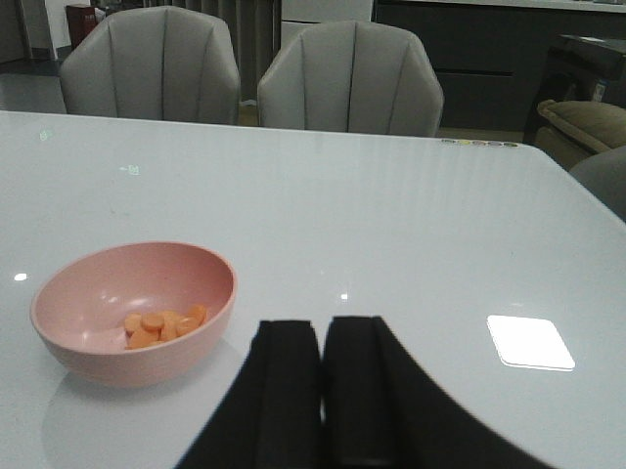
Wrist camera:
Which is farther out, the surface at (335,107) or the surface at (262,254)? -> The surface at (335,107) is the farther one.
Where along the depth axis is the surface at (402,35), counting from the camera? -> About 123.0 centimeters from the camera.
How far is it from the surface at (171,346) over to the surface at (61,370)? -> Around 10.8 centimeters.
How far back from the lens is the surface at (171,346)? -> Estimated at 29.2 centimeters.
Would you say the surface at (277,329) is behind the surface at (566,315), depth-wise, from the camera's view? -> no
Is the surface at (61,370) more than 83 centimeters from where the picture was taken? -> no
